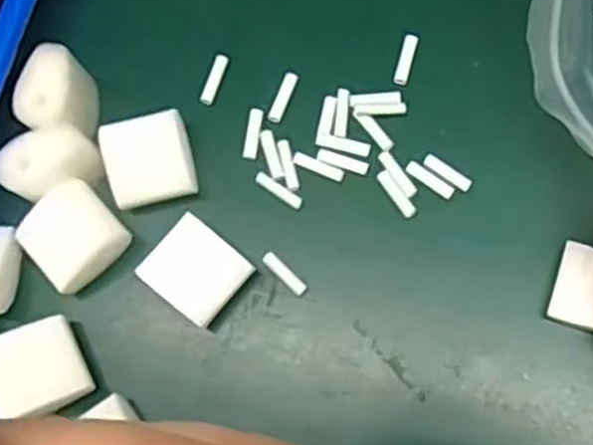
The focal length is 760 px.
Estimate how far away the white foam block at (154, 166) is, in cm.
32.6
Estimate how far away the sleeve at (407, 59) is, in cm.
34.4
